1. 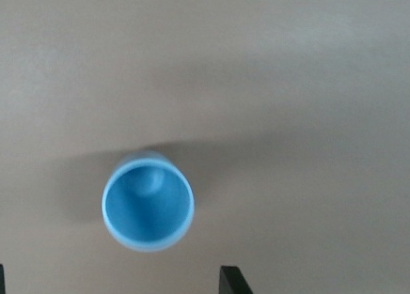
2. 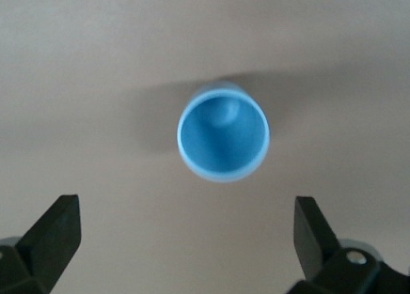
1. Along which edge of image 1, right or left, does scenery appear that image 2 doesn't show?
right
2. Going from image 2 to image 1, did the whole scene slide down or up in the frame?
down
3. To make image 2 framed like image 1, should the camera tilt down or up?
up
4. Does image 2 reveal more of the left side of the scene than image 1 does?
yes
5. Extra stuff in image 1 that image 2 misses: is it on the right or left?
right
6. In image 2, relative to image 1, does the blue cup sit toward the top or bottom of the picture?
top
